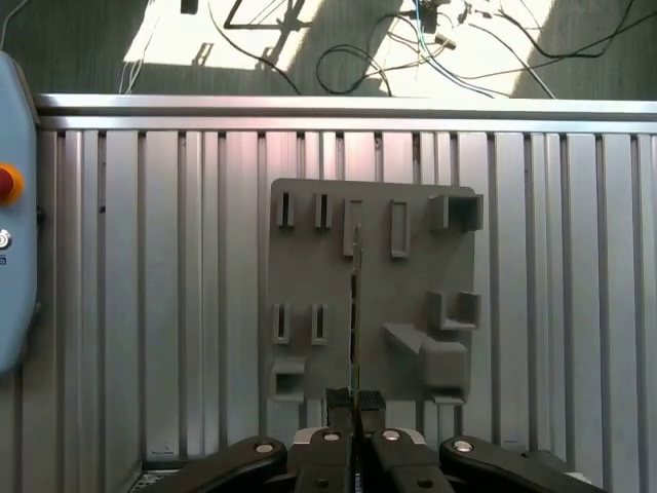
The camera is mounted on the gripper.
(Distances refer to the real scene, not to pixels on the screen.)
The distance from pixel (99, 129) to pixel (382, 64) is 1071 mm.
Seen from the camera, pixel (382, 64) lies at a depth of 1278 mm.
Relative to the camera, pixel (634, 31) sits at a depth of 1327 mm.
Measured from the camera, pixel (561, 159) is 432 mm away.
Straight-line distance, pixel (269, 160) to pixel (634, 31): 1547 mm.
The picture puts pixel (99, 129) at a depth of 405 mm.
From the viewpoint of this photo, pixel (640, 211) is 431 mm away.
